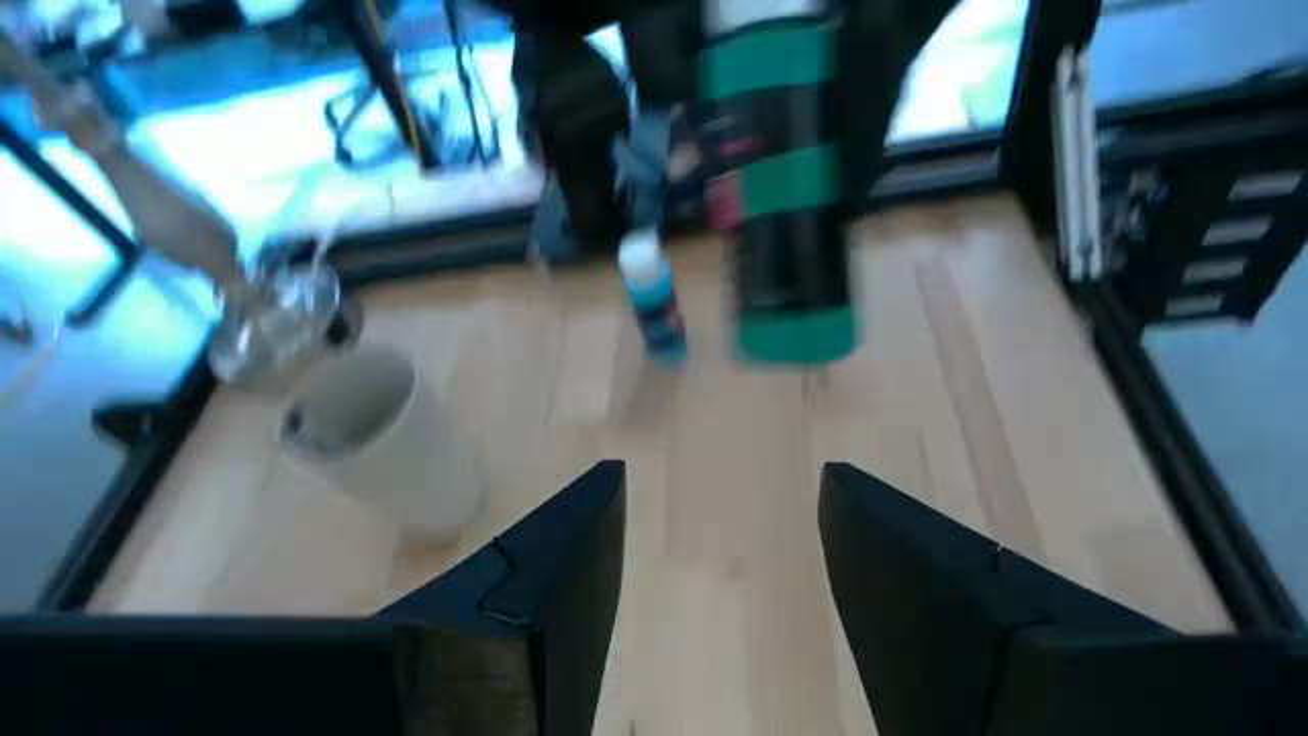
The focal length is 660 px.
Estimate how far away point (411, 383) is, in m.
0.395
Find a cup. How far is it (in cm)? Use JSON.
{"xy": [383, 438], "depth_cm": 34.7}
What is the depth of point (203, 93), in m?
3.386
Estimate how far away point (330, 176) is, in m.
2.684
